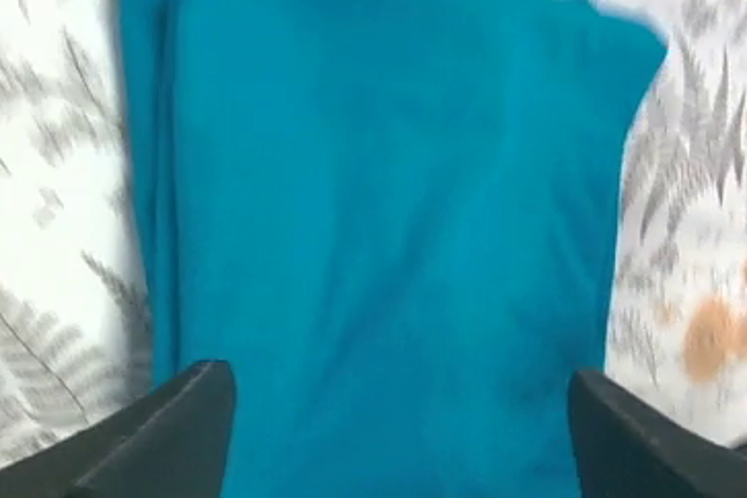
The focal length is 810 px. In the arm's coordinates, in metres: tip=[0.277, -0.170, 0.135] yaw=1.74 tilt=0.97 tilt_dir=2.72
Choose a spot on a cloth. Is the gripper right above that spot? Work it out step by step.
Cloth: at (379, 136)
Going straight down, the gripper lands at: (159, 310)
Offset right in the picture ≈ 0.075 m
Offset up in the picture ≈ 0.053 m
Picture right, in the arm's axes = (cos(yaw), sin(yaw)) = (cos(1.74), sin(1.74)) = (-0.168, 0.986)
Picture up, in the arm's axes = (-sin(yaw), cos(yaw)) = (-0.986, -0.168)
Move = offset right · picture right + offset up · picture up = 0.075 · (-0.168, 0.986) + 0.053 · (-0.986, -0.168) = (-0.065, 0.065) m
Target = tip + move = (0.277, -0.170) + (-0.065, 0.065) = (0.212, -0.105) m
Length of the move = √((-0.065)² + 0.065²) = 0.092 m
Lined up (within 0.02 m)? 0.092 ≥ 0.02, so no
